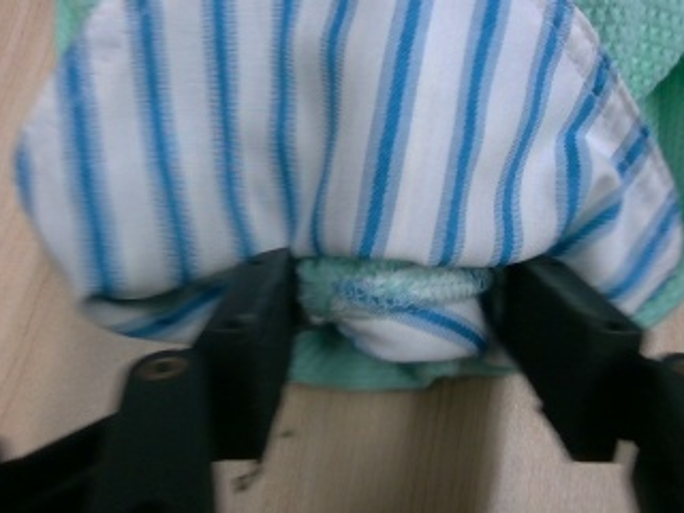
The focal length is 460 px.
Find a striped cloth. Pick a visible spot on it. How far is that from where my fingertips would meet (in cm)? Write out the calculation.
Where the fingertips would meet: pixel (401, 283), depth ≈ 11.2 cm
Striped cloth: pixel (411, 133), depth ≈ 7.7 cm
Ahead = object depth − fingertip depth = 7.7 − 11.2 = -3.5 cm
Right of the fingertips ≈ -0.2 cm
Down from the fingertips ≈ -2.7 cm
Distance = √(ahead² + right² + down²) = √((-3.5)² + (-0.2)² + (-2.7)²) = 4.4 cm
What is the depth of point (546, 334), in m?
0.076
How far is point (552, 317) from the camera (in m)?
0.074
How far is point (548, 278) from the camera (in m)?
0.077
